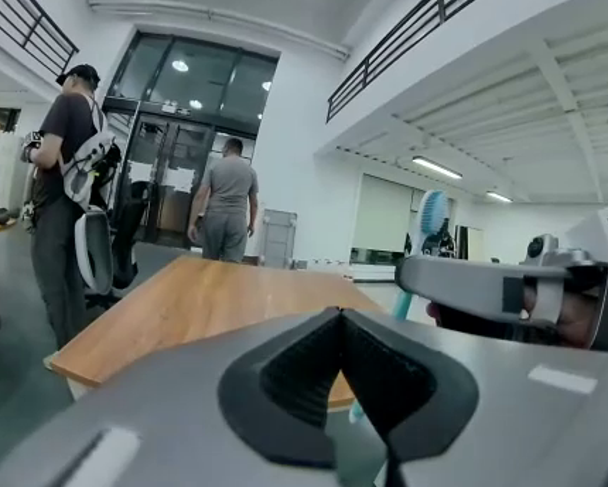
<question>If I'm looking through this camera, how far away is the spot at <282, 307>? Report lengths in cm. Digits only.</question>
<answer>84.0</answer>
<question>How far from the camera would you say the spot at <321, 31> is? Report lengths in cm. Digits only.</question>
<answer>334.5</answer>
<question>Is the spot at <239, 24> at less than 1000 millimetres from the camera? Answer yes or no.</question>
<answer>no</answer>
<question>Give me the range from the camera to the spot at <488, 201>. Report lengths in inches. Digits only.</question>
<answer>194.2</answer>
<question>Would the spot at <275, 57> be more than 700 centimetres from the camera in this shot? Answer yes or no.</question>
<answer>no</answer>
